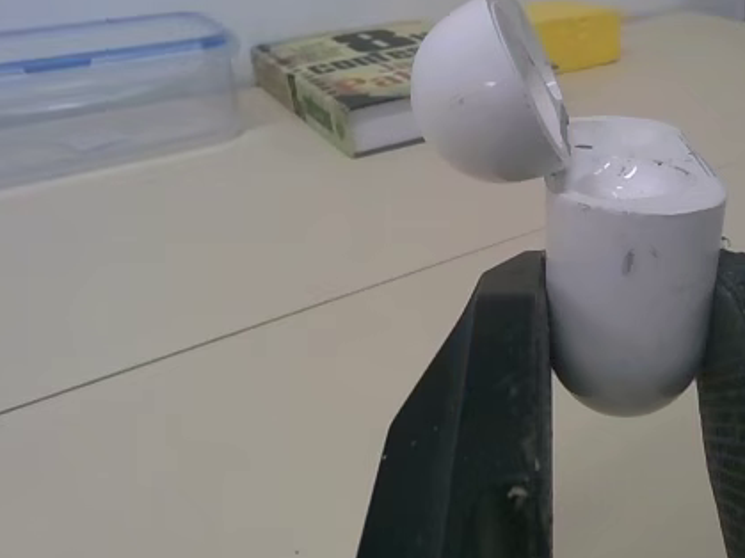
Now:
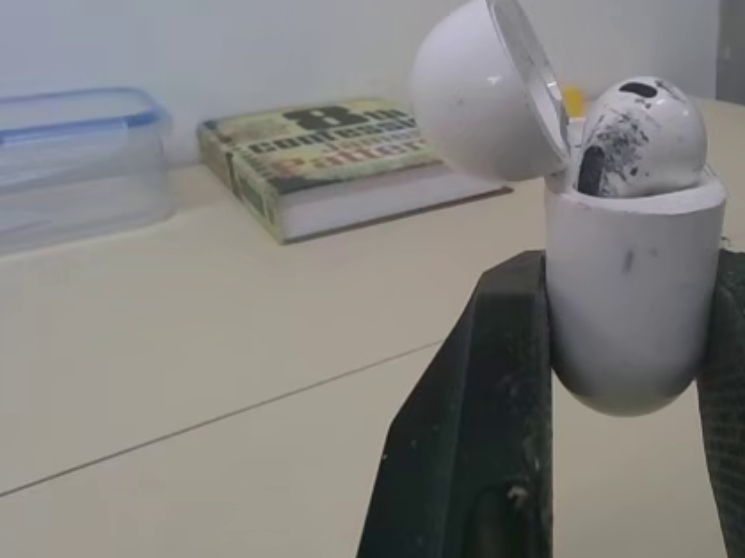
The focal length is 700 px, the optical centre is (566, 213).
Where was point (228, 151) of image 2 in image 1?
[289, 73]
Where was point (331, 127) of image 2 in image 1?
[382, 49]
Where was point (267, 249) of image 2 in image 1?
[338, 162]
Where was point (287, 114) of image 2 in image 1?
[336, 38]
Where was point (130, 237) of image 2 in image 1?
[208, 153]
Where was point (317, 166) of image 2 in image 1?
[378, 84]
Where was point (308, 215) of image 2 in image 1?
[375, 130]
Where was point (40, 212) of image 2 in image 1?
[126, 129]
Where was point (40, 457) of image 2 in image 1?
[185, 331]
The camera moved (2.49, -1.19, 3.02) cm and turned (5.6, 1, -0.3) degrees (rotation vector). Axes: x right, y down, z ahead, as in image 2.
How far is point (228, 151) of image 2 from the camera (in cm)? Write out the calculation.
Match in image 1: (289, 73)
Lens distortion: small
Corrected for the turn = (289, 73) rotated by (-5.6, -1, 0.3) degrees = (280, 141)
Shift in x = 280 - 228 = 52 px
Pixels from centre = 280 - 566 = -286 px
Depth = (focal length * move right - pixels from centre * move ahead) / shift = (700 * 2.49 - (-286) * 3.02) / 52 = (1743 - (-863.72)) / 52 = 2606.72 / 52 = 50.1 cm
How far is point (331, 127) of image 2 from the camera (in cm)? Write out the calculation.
Match in image 1: (382, 49)
Lens distortion: small
Corrected for the turn = (382, 49) rotated by (-5.6, -1, 0.3) degrees = (373, 118)
Shift in x = 373 - 331 = 42 px
Pixels from centre = 373 - 566 = -193 px
Depth = (focal length * move right - pixels from centre * move ahead) / shift = (700 * 2.49 - (-193) * 3.02) / 42 = (1743 - (-582.86)) / 42 = 2325.86 / 42 = 55.4 cm
